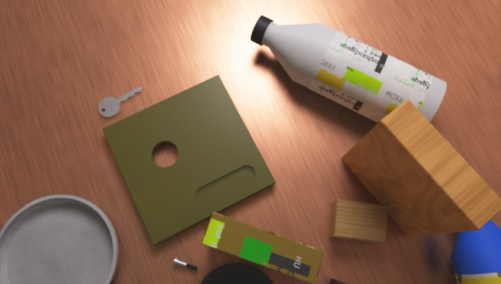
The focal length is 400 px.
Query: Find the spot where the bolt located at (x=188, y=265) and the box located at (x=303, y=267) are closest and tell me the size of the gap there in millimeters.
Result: 23 millimeters
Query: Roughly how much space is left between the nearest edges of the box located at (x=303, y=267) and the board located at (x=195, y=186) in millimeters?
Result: 5 millimeters
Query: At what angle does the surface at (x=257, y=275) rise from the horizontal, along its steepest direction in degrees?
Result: 60 degrees
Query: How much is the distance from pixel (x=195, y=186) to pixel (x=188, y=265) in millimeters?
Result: 79 millimeters
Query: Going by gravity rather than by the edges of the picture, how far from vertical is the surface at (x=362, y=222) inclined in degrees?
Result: 90 degrees
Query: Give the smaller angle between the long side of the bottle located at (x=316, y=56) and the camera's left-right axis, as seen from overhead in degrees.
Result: 28 degrees
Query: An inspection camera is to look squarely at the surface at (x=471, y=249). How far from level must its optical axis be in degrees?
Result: 32 degrees
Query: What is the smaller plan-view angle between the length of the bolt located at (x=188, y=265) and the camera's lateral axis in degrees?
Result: 18 degrees
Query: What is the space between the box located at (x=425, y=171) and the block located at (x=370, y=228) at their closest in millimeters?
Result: 4 millimeters
